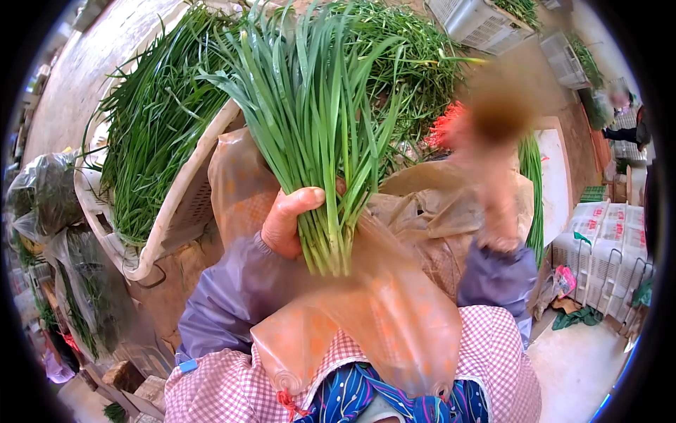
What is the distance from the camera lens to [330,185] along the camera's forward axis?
0.22 meters

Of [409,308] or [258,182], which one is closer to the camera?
[409,308]

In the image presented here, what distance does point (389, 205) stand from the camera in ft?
1.72

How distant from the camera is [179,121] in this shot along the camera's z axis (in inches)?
13.57

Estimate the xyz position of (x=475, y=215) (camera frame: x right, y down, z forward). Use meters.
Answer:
(0.258, 0.003, 0.325)

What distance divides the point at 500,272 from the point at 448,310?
93 millimetres

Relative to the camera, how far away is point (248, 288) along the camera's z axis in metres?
0.23

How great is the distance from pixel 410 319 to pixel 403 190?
0.43 metres

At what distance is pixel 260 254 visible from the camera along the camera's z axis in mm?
246

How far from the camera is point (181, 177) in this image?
0.995ft

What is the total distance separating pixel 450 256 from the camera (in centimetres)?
34.2

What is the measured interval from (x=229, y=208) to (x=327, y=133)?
168 mm

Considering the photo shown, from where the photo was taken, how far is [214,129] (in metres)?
0.30

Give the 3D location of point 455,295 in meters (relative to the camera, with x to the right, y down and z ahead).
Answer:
(0.227, 0.150, 0.329)

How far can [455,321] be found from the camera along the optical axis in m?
0.19

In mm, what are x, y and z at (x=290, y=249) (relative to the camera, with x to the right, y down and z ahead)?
(-53, 45, 267)

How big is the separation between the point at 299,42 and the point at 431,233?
1.286 feet

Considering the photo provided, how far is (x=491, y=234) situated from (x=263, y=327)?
28.8 cm

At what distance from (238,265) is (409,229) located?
1.145 ft
